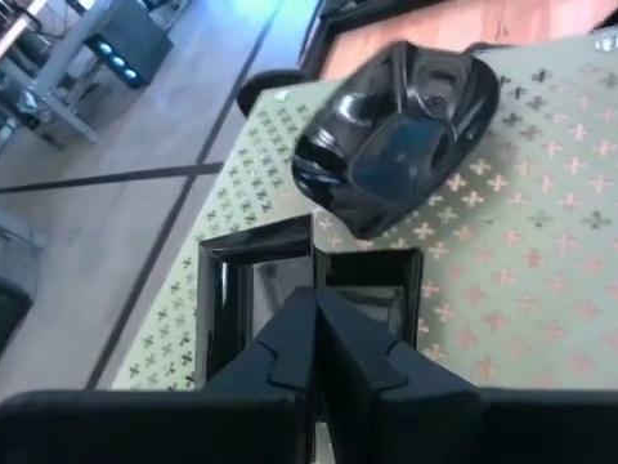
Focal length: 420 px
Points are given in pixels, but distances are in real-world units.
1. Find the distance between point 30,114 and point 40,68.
Best guess: 0.61m.
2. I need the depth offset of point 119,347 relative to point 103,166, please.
Close to -1.06m.
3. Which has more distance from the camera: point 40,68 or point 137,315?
Point 40,68 is deeper.
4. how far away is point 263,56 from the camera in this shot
I'd estimate 2.58m.
